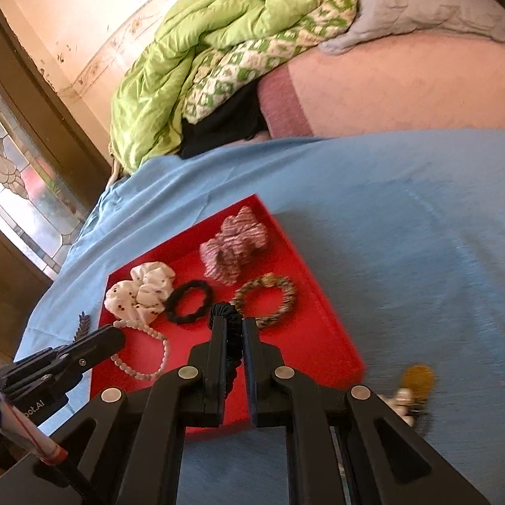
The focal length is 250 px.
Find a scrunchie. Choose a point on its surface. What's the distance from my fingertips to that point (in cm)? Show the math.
Where the fingertips would meet: at (232, 327), depth: about 12.9 cm
Scrunchie: at (242, 234), depth: about 25.8 cm
Ahead = object depth - fingertip depth = 25.8 - 12.9 = 12.9 cm
Right of the fingertips: about 1.2 cm
Down from the fingertips: about -6.2 cm
Straight-line distance = sqrt(ahead^2 + right^2 + down^2) = sqrt(12.9^2 + 1.2^2 + (-6.2)^2) = 14.4 cm
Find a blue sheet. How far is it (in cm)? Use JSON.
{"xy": [419, 234], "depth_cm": 18.7}
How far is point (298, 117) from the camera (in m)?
0.425
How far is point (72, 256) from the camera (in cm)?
55.4
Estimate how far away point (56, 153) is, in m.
0.822
